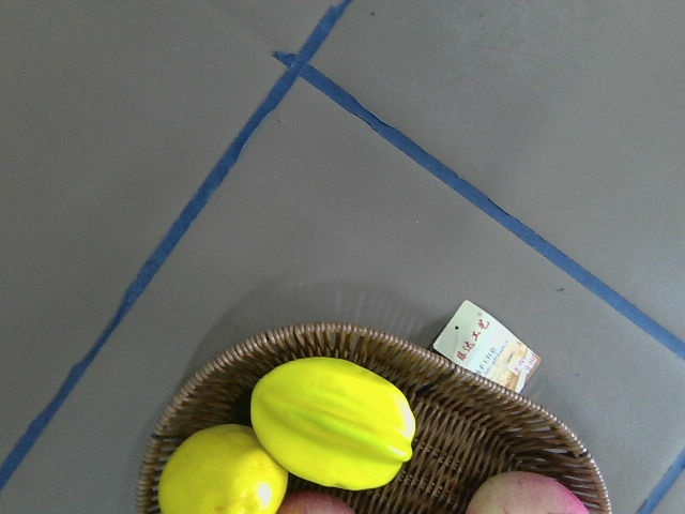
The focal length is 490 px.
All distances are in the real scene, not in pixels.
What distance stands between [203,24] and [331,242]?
16.8 centimetres

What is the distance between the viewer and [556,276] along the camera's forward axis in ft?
1.163

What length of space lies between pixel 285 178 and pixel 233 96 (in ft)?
0.209

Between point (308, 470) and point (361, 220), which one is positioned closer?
point (308, 470)

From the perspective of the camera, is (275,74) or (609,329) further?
(609,329)

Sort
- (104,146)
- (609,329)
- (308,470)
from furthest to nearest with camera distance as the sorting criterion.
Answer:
(609,329) > (104,146) > (308,470)

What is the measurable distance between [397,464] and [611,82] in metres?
0.294

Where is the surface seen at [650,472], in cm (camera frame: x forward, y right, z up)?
(37.0, 23.0, -16.3)

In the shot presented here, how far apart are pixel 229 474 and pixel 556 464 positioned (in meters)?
0.217

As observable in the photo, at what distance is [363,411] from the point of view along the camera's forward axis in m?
0.279

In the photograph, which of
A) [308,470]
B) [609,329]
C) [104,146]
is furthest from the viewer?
[609,329]

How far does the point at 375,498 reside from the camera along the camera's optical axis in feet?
1.129

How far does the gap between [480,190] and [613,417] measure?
196 mm

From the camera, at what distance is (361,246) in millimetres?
345

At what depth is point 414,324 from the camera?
1.152 ft

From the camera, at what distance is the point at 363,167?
13.43 inches

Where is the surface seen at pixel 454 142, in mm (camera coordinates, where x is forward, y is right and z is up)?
(343, 77, 78)

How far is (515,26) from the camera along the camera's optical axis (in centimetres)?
34.0

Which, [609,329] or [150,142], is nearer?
[150,142]

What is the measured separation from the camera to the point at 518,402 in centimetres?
31.2

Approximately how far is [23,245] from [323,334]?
0.213 m

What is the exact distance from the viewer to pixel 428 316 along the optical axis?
0.351m

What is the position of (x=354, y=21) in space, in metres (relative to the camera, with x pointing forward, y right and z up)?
(0.334, 0.007, 0.157)
